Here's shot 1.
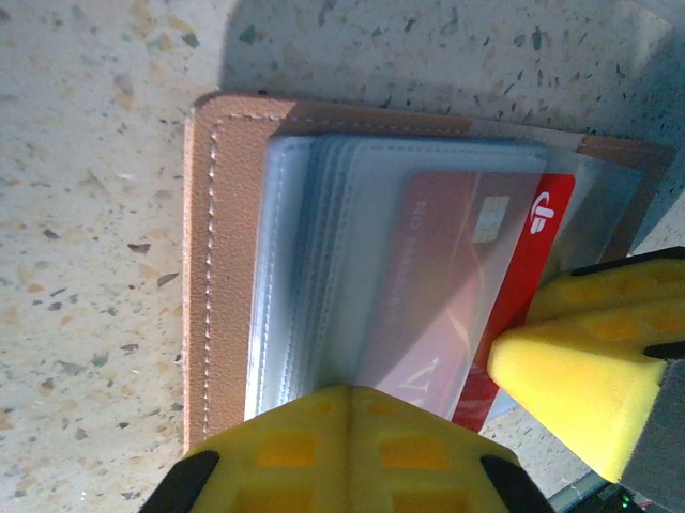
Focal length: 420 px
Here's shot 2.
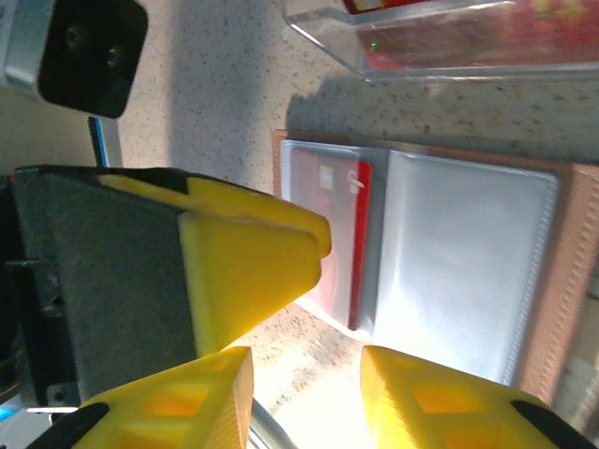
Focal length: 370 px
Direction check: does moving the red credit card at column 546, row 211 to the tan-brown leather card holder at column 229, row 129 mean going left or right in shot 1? Left.
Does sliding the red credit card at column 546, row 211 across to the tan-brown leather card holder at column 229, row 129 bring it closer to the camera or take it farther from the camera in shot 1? Closer.
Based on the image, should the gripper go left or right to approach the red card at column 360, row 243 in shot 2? Right.
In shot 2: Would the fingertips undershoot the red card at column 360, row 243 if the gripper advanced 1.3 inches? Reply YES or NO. YES.
